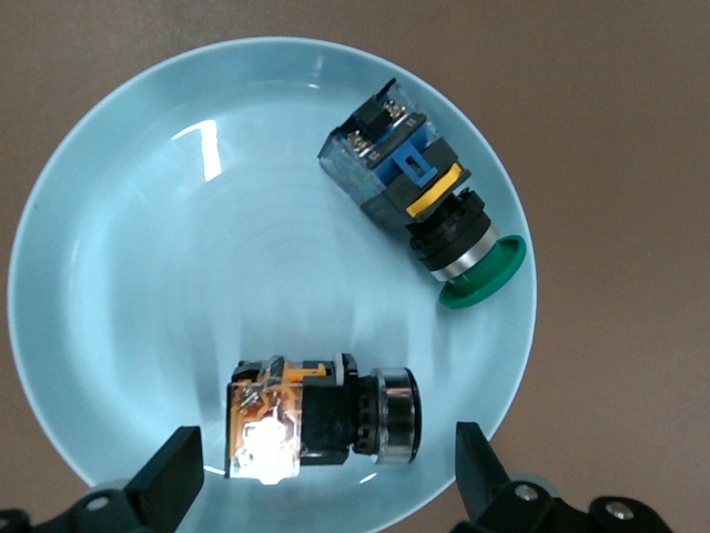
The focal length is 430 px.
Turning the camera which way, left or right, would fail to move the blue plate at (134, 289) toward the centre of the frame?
right
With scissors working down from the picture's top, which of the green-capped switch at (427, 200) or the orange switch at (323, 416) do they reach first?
the green-capped switch
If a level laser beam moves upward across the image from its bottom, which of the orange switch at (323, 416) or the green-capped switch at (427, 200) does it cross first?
the orange switch
